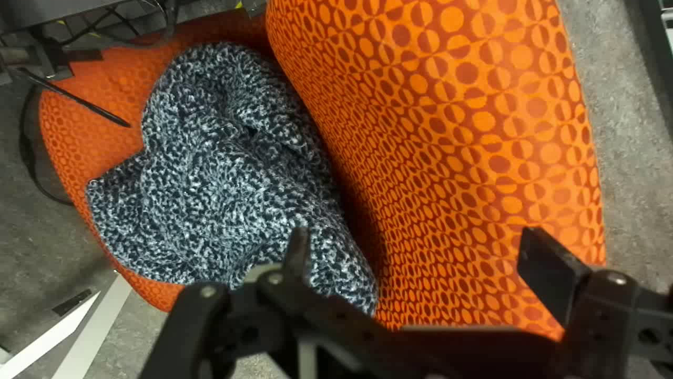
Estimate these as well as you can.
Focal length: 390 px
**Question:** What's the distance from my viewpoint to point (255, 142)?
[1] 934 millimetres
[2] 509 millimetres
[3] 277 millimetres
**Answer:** 2

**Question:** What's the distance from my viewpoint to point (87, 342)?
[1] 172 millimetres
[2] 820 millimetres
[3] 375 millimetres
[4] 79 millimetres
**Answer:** 2

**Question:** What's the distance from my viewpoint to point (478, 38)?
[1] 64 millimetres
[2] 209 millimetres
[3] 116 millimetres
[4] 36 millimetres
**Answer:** 2

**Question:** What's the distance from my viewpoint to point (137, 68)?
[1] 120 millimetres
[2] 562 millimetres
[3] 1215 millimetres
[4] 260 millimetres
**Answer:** 2

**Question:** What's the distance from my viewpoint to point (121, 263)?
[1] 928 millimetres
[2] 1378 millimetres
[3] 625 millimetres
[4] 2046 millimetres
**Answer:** 3

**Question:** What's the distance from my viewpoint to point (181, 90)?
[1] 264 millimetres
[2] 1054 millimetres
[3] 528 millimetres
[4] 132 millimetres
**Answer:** 3

